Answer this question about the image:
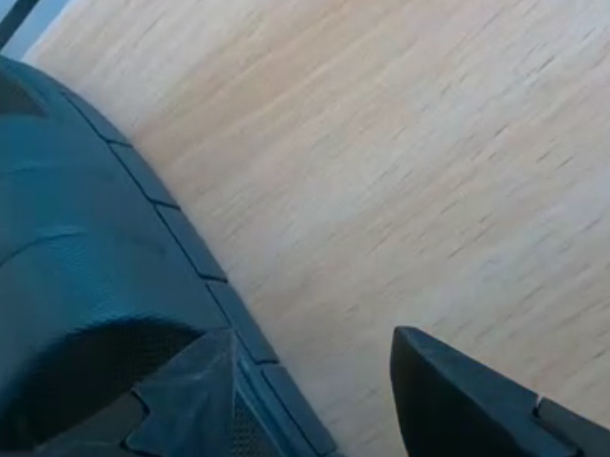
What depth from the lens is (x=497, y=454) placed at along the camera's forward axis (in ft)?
0.228

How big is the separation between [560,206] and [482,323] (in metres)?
0.061

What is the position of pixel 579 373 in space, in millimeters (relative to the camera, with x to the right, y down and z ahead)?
(116, 62, 237)

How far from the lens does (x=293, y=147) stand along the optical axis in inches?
11.05

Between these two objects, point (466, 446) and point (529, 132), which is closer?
point (466, 446)

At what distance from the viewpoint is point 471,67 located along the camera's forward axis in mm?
262

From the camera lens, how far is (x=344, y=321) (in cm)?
26.6

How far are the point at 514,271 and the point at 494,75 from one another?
90 millimetres

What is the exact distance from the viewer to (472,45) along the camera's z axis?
262 millimetres

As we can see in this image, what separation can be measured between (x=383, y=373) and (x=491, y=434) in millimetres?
191

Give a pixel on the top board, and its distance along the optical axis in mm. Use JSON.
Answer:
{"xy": [466, 153], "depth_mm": 260}

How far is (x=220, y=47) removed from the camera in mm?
295

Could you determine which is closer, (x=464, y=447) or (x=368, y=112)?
(x=464, y=447)

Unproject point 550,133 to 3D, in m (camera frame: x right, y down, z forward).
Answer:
(0.107, -0.041, 0.249)

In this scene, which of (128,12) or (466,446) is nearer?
(466,446)

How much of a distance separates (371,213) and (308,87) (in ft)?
0.240

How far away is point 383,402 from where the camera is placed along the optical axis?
0.254 m

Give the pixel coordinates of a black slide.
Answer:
[0,271]

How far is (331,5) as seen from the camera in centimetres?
28.1
